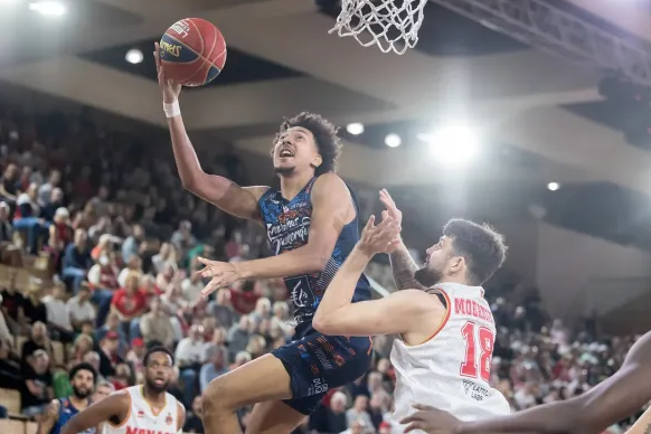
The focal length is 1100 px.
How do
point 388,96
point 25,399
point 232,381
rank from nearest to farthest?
point 232,381
point 25,399
point 388,96

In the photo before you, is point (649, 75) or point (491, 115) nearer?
point (649, 75)

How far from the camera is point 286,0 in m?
15.2

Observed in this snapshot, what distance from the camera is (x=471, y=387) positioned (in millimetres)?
4344

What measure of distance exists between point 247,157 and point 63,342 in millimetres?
10690

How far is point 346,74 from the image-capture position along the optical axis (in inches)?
722

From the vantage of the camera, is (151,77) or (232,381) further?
(151,77)

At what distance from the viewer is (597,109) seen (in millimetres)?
19970

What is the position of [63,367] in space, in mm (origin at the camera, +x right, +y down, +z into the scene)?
(-2856, 1638, 12055)

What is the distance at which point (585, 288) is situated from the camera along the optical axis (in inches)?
1061

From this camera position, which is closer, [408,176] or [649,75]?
[649,75]

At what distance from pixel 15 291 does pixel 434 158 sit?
11933 millimetres

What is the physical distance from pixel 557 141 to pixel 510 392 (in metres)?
7.08

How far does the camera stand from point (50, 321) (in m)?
13.0

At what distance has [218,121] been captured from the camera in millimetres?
21564

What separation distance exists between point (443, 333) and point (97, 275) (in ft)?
33.6

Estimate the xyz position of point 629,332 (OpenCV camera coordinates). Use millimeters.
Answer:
(7025, 2678, 25466)

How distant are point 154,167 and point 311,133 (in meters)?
15.5

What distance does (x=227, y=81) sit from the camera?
2062 centimetres

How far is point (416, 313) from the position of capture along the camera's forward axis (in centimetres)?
426

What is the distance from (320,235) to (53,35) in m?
14.1

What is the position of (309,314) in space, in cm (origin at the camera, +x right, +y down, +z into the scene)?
(-7, 45, 509)

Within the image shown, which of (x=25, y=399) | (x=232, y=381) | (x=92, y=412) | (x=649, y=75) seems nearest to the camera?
(x=232, y=381)
